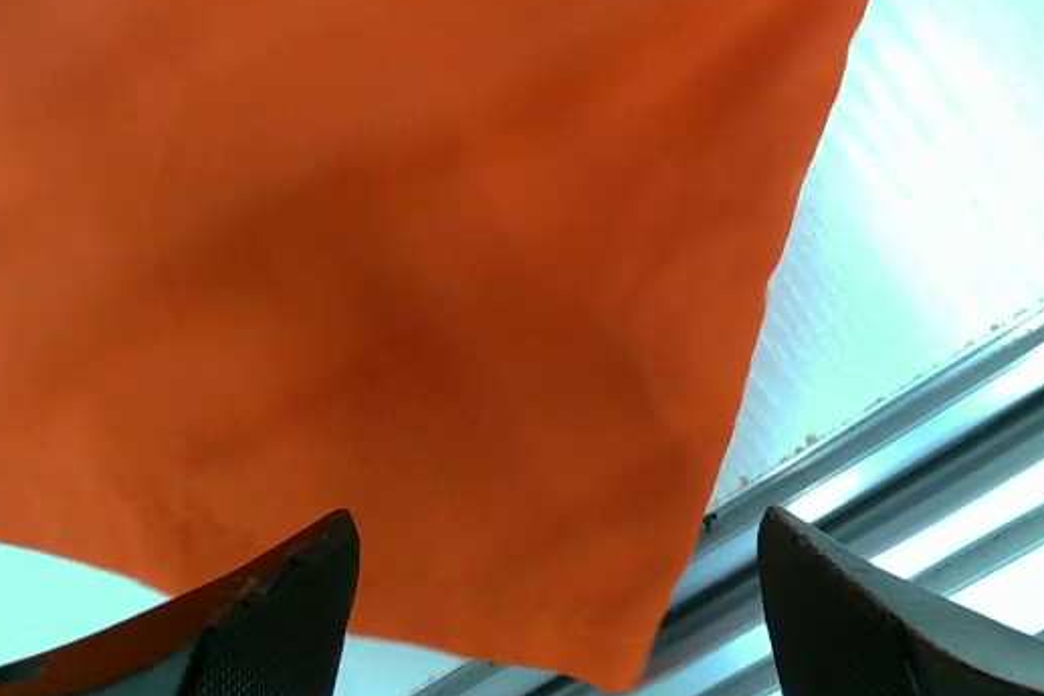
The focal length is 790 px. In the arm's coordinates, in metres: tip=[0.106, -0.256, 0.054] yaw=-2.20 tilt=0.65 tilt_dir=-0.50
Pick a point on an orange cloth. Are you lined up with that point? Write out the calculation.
Orange cloth: pixel (398, 233)
Spot straight below the gripper: (573, 464)
Gap right in the picture ≈ -0.039 m
Gap up in the picture ≈ 0.055 m
Picture right, in the arm's axes = (cos(yaw), sin(yaw)) = (cos(-2.20), sin(-2.20)) = (-0.589, -0.808)
Picture up, in the arm's axes = (-sin(yaw), cos(yaw)) = (0.808, -0.589)
Move = gap right * picture right + gap up * picture up = -0.039 * (-0.589, -0.808) + 0.055 * (0.808, -0.589) = (0.067, -0.001) m
New position = tip + move = (0.106, -0.256) + (0.067, -0.001) = (0.173, -0.257) m
Distance to move = sqrt(0.067^2 + (-0.001)^2) = 0.067 m
Lined up (within 0.02 m)? 0.067 >= 0.02, so no
